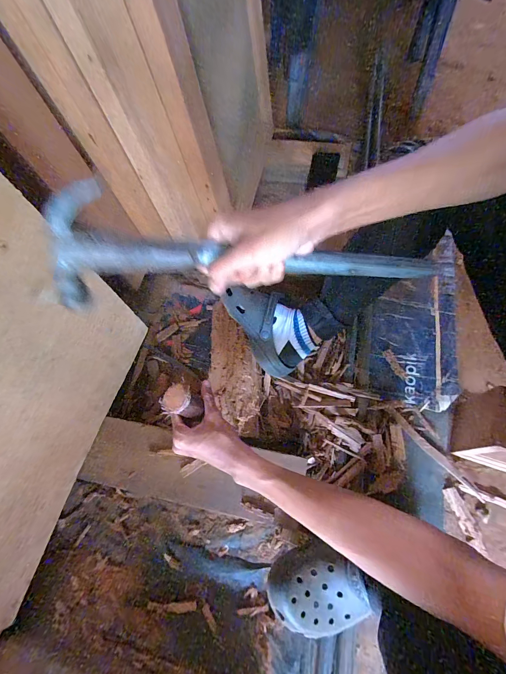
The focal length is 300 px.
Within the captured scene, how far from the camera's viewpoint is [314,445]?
1.945 feet

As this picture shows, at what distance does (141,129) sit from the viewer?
49.5cm

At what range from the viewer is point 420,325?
68.7 centimetres

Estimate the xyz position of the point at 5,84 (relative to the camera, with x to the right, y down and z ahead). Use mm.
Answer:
(-366, -373, 447)

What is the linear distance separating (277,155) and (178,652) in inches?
32.02

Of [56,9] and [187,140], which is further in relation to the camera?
[187,140]

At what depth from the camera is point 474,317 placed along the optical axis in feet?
2.242

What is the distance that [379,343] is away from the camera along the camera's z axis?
26.74 inches

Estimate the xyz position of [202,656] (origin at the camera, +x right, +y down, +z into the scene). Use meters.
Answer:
(-0.081, 0.508, 0.481)

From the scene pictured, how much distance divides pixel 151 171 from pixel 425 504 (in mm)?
790

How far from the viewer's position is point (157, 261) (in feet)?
0.887

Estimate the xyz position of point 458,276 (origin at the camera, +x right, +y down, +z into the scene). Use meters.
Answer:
(0.487, -0.143, 0.717)

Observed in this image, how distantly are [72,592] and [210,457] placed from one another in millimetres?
397

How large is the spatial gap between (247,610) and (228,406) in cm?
33.7

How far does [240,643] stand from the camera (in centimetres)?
49.0

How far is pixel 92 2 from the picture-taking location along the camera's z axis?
0.363 metres

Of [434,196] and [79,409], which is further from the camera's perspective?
[79,409]

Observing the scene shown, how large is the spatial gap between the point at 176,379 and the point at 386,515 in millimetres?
506

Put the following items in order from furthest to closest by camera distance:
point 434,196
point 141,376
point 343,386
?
point 141,376 > point 343,386 > point 434,196

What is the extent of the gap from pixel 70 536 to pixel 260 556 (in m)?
0.366

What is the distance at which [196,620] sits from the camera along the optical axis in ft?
1.664

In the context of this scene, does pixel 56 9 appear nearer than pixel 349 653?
Yes

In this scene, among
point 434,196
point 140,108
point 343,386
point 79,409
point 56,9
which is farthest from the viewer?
point 343,386
